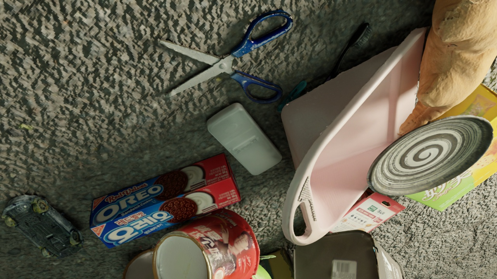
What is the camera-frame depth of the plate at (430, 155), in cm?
51.4
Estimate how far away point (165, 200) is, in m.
0.484
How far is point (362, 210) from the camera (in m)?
0.659
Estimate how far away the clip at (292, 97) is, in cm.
47.5
